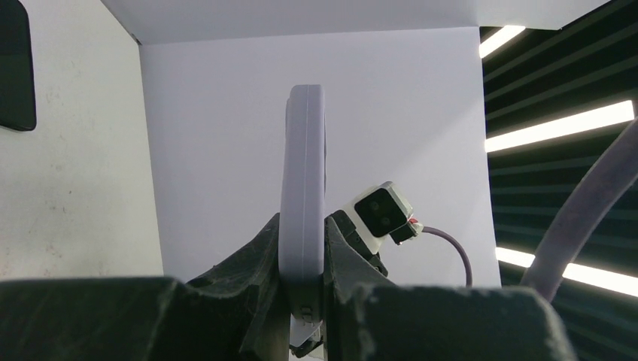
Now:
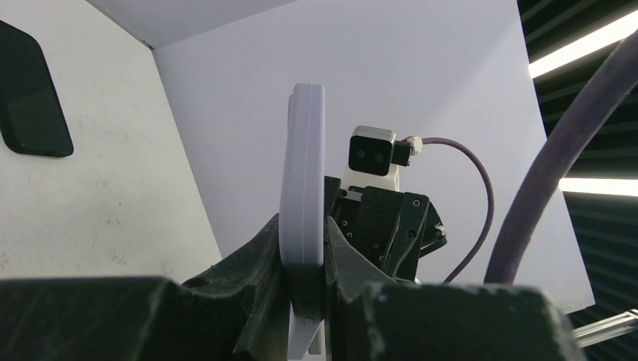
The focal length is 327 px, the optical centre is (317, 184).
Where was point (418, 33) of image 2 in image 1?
[396, 90]
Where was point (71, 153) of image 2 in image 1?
[32, 128]
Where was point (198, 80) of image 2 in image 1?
[179, 85]
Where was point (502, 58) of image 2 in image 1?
[465, 129]
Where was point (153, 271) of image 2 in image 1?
[89, 269]
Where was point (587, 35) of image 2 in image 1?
[534, 126]
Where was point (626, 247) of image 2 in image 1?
hidden
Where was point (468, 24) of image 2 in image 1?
[440, 93]
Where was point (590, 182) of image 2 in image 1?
[521, 255]
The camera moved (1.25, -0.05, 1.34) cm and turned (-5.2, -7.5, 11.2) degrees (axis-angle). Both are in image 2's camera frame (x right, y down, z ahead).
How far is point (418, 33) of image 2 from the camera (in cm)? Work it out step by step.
In image 1: (396, 90)
Lens distortion: small
Without the rotation = (396, 90) rotated by (5.2, 7.5, -11.2) degrees = (422, 34)
Disparity in x = 422 - 418 = 4 px, too small to triangulate
Depth ~ 82.7 cm
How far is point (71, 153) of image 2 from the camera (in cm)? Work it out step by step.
In image 1: (32, 128)
Lens distortion: small
Without the rotation = (32, 128) rotated by (5.2, 7.5, -11.2) degrees = (90, 152)
Disparity in x = 90 - 71 = 19 px
Pixels from centre = 90 - 317 = -227 px
Depth = (focal length * move right - pixels from centre * move ahead) / disparity = (327 * 1.25 - (-227) * 1.34) / 19 = (408.75 - (-304.18)) / 19 = 712.93 / 19 = 37.5 cm
